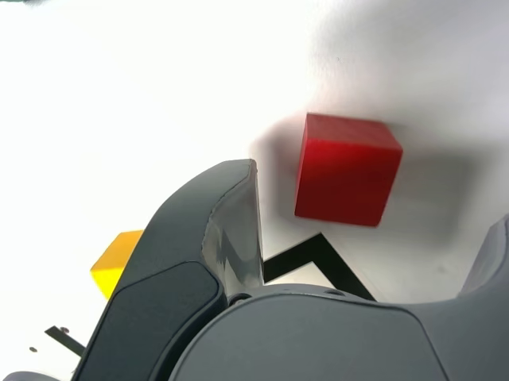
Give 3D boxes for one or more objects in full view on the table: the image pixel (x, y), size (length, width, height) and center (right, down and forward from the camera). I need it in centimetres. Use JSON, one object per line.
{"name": "red cube", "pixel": [348, 167], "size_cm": [4.0, 4.0, 4.0], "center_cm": [4.2, -1.3, 15.3]}

